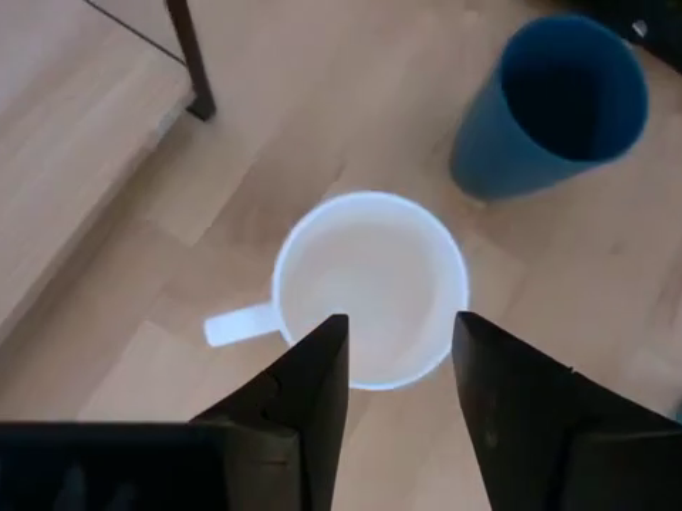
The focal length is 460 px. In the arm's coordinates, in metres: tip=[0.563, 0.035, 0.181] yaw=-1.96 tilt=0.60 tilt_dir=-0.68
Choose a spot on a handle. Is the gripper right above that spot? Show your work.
Handle: pixel (239, 325)
Where the gripper would land: (315, 357)
Gap right in the image ≈ -0.042 m
Gap up in the image ≈ 0.012 m
Image right, in the arm's axes = (cos(yaw), sin(yaw)) = (cos(-1.96), sin(-1.96)) = (-0.379, -0.925)
Image up, in the arm's axes = (-sin(yaw), cos(yaw)) = (0.925, -0.379)
Move = gap right * image right + gap up * image up = -0.042 * (-0.379, -0.925) + 0.012 * (0.925, -0.379) = (0.027, 0.034) m
Target = tip + move = (0.563, 0.035) + (0.027, 0.034) = (0.590, 0.069) m
Distance to move = sqrt(0.027^2 + 0.034^2) = 0.043 m
Lined up (within 0.02 m)? 0.043 >= 0.02, so no
